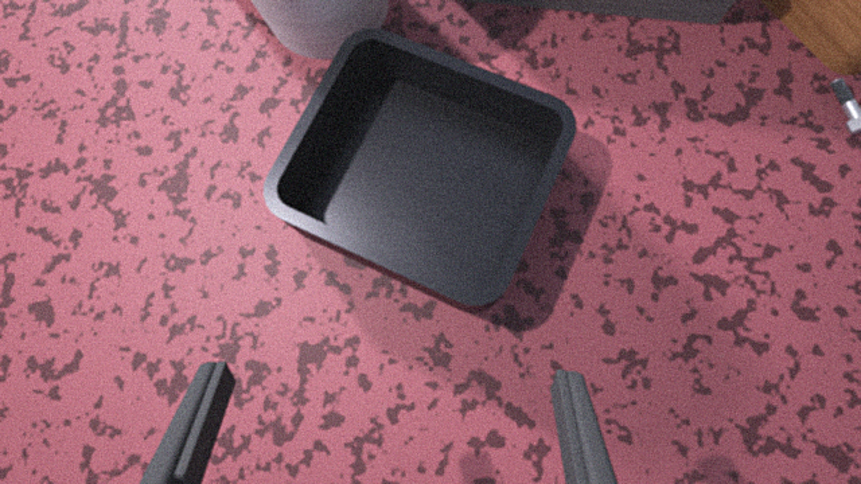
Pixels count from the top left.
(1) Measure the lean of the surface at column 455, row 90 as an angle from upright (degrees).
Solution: roughly 0 deg
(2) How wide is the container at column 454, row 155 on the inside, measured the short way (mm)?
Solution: roughly 89 mm
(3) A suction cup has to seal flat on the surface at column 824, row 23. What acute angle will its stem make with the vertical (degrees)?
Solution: roughly 90 deg
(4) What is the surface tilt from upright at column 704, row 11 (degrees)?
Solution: roughly 0 deg
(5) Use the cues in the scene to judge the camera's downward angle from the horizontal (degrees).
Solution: roughly 77 deg
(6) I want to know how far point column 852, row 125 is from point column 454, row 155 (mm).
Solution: roughly 192 mm
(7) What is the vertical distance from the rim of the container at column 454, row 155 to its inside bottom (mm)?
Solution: roughly 30 mm
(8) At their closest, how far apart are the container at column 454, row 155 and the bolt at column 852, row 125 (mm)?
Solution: roughly 137 mm
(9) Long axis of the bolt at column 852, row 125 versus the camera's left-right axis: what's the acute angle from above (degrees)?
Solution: roughly 73 deg
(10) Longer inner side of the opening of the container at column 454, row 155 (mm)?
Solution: roughly 103 mm
